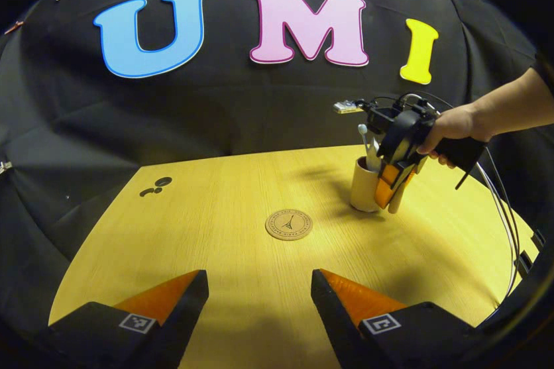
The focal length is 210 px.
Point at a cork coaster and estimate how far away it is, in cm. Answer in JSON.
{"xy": [289, 224], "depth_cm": 38.9}
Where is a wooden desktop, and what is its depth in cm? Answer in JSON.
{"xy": [248, 308], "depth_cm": 24.4}
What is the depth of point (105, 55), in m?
0.35
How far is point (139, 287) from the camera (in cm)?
26.7
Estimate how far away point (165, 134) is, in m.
0.58
